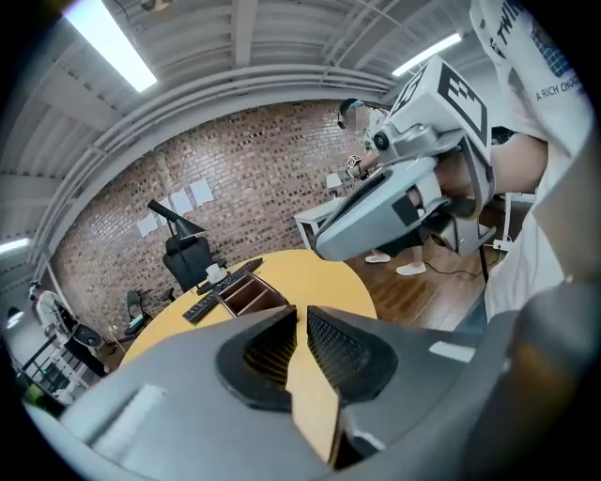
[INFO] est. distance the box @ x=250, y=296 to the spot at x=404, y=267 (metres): 1.55
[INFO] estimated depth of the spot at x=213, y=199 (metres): 1.56
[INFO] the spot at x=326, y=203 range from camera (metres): 2.04
